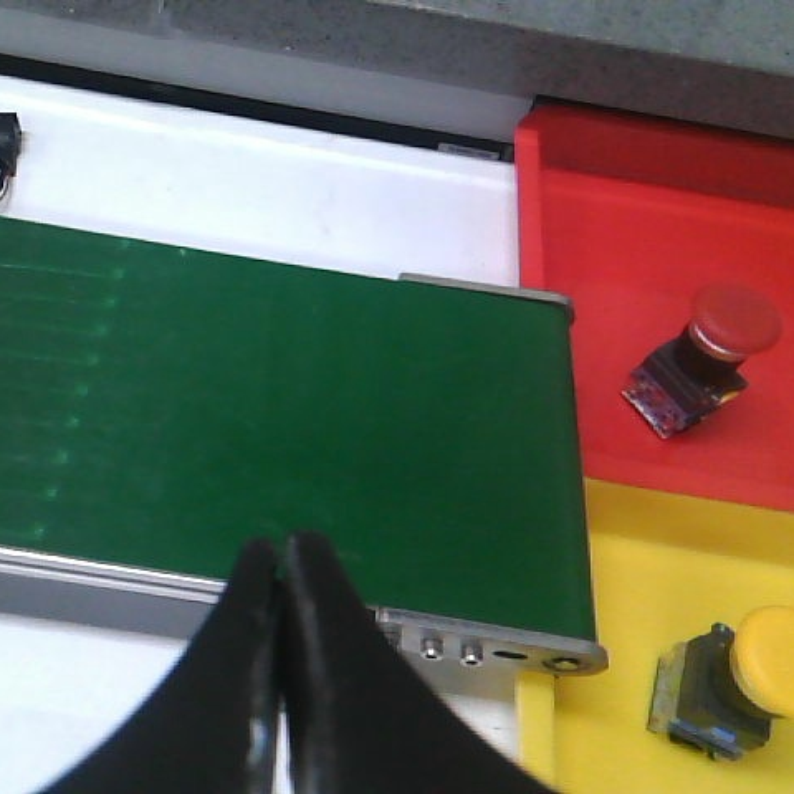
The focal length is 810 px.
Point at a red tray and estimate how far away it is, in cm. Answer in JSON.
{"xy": [644, 210], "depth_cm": 50.2}
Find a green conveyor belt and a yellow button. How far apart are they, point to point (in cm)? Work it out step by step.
Green conveyor belt: pixel (5, 381), depth ≈ 31.7 cm
Yellow button: pixel (773, 652), depth ≈ 27.4 cm
Offset in the image plane ≈ 28.5 cm
Depth offset = 31.7 - 27.4 = 4.3 cm
Distance = sqrt(offset in the image plane^2 + depth offset^2) = sqrt(28.5^2 + 4.3^2) = 28.8 cm
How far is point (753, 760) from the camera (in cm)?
32.6
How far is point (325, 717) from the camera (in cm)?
7.1
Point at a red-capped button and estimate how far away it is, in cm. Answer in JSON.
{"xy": [736, 318], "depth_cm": 35.5}
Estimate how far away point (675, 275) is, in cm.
47.4
